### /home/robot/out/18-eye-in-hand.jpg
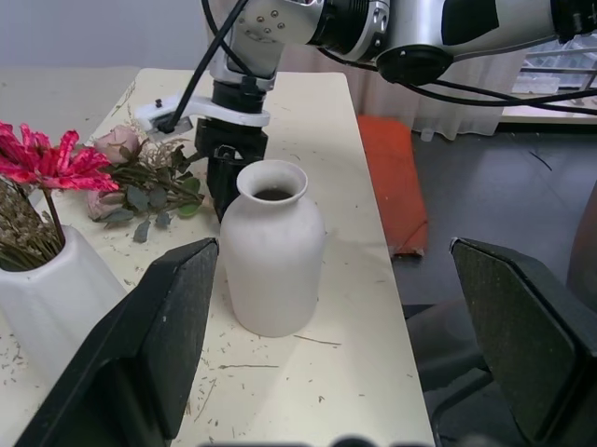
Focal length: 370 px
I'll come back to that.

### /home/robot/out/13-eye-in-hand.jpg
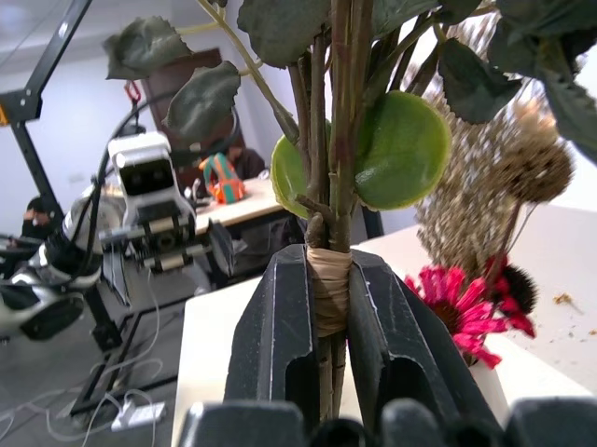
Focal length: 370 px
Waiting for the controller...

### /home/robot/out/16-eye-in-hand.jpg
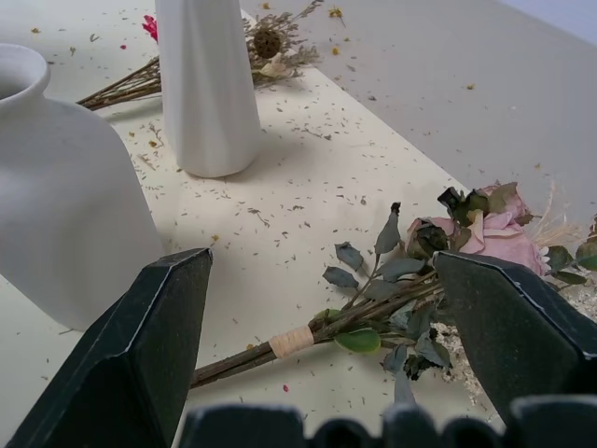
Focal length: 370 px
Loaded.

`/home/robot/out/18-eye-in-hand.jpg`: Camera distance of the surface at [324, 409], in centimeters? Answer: 26.4 centimetres
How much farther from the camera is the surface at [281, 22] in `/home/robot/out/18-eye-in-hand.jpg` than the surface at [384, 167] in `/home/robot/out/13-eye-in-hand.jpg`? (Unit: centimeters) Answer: 19.3 centimetres
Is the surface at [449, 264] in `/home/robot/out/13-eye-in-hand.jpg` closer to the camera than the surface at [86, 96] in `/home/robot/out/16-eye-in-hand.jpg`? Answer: yes
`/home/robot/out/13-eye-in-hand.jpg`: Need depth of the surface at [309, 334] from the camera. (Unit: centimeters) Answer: 6.1 centimetres
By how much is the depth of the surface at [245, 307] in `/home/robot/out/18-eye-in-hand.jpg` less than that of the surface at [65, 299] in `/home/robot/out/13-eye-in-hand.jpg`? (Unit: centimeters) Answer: 12.6 centimetres
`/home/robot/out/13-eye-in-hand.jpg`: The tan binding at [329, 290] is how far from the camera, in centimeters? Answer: 8.5 centimetres
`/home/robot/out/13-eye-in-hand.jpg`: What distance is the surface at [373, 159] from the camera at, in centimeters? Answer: 9.1 centimetres
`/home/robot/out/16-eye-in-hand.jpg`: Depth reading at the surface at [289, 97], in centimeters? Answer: 38.5 centimetres
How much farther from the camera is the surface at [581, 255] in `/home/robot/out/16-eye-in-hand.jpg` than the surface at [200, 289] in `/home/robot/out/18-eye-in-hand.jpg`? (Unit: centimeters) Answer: 14.7 centimetres
